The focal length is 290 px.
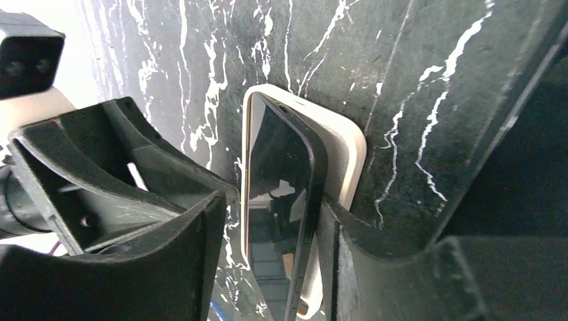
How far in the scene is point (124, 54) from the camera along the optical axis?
1.058ft

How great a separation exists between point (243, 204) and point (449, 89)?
0.16 metres

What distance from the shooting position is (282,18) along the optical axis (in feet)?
0.46

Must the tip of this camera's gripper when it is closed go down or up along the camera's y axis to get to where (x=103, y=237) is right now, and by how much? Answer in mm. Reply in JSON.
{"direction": "down", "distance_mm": 29}

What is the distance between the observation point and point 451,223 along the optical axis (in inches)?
3.91

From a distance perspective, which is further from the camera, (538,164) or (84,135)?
(84,135)

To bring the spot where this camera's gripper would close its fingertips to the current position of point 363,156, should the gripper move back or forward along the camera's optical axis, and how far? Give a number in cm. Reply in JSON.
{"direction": "back", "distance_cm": 2.2}

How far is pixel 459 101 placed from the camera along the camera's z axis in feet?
0.32

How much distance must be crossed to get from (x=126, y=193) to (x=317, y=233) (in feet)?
0.37

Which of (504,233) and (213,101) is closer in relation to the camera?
(504,233)

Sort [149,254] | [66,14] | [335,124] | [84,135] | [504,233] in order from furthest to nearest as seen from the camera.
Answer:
1. [66,14]
2. [84,135]
3. [335,124]
4. [504,233]
5. [149,254]

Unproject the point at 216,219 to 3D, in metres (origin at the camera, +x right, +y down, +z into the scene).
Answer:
(-0.030, 0.024, 0.128)

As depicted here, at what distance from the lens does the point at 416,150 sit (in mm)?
113

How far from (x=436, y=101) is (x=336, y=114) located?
0.140 feet

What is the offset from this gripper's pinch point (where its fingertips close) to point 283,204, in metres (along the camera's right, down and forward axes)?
(0.007, 0.005, 0.010)

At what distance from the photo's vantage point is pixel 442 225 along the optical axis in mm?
103

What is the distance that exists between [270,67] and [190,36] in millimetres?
87

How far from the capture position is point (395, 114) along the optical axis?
0.11 metres

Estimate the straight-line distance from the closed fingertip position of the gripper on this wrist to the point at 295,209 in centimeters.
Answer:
1.5

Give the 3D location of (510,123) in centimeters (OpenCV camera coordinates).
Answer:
(6.1, -1.1, 7.8)

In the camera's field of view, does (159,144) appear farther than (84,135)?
Yes

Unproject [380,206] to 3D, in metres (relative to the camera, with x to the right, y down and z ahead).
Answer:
(0.044, 0.020, 0.135)

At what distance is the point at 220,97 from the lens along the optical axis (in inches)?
8.05

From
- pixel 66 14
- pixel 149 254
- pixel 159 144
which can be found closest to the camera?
pixel 149 254

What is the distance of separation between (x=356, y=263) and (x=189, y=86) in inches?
8.18

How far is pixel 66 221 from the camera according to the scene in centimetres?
16.6

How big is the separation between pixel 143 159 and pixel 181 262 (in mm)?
157
